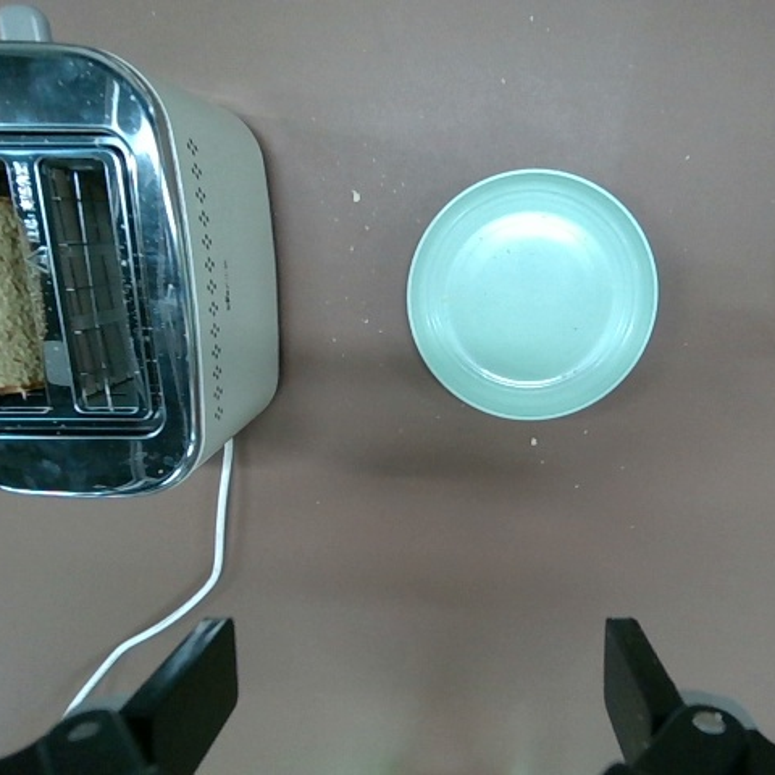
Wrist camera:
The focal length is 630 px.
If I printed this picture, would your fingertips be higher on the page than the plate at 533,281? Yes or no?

No.

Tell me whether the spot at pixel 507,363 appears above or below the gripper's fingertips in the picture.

In the picture, the spot at pixel 507,363 is above the gripper's fingertips.

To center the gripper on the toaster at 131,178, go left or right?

Left, no doubt.

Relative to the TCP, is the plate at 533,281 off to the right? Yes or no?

yes

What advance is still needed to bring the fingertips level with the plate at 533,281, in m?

The plate at 533,281 is 0.360 m ahead.

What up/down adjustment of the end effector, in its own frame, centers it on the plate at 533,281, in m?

Go 0.123 m up.

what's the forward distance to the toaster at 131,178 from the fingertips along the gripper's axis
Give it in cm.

Looks like 17.6 cm.

